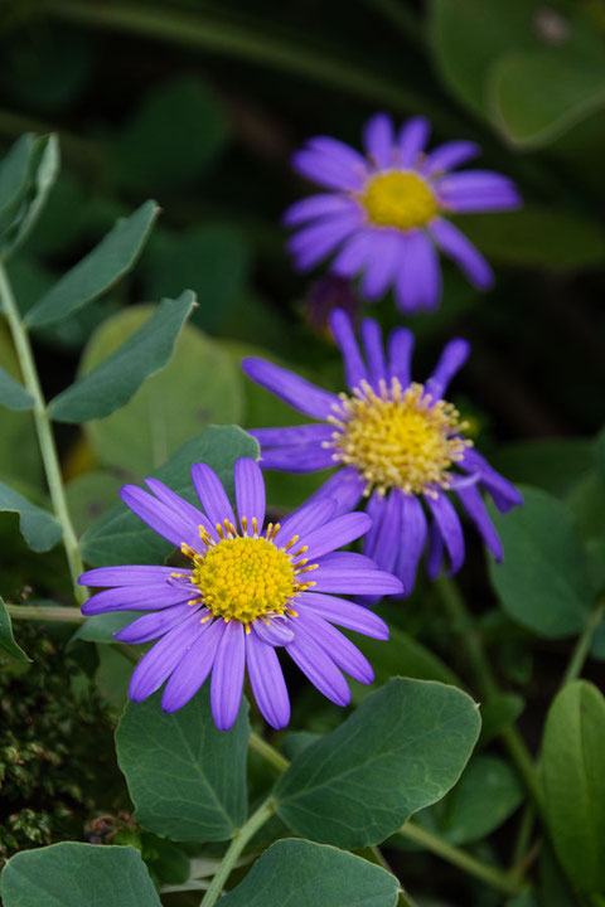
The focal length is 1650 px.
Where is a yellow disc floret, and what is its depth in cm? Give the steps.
Position in the image: (398, 437)
Endpoints: (330, 418), (461, 455)
Size in pixels = √((461 − 330)² + (455 − 418)²) = 136 px
Actual size ≈ 1.8 cm
Depth = focal length × actual size ÷ size in pixels = 1650 × 1.8 ÷ 136 = 21.8 cm
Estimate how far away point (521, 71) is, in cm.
30.5
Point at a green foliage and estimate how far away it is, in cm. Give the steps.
Position in the image: (184, 769)
Endpoints: (145, 702), (224, 839)
Size in pixels = √((224 − 145)² + (839 − 702)²) = 158 px
Actual size ≈ 1.7 cm
Depth = focal length × actual size ÷ size in pixels = 1650 × 1.7 ÷ 158 = 17.8 cm
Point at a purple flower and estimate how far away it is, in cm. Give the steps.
Position in the image: (243, 597)
Endpoints: (80, 580), (397, 592)
Size in pixels = √((397 − 80)² + (592 − 580)²) = 317 px
Actual size ≈ 3.4 cm
Depth = focal length × actual size ÷ size in pixels = 1650 × 3.4 ÷ 317 = 17.7 cm
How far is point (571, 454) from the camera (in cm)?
27.4
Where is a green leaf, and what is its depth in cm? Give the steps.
Position in the image: (381, 764)
Endpoints: (290, 827), (472, 701)
Size in pixels = √((472 − 290)² + (827 − 701)²) = 221 px
Actual size ≈ 2.4 cm
Depth = focal length × actual size ÷ size in pixels = 1650 × 2.4 ÷ 221 = 17.9 cm
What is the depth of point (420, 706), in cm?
17.9
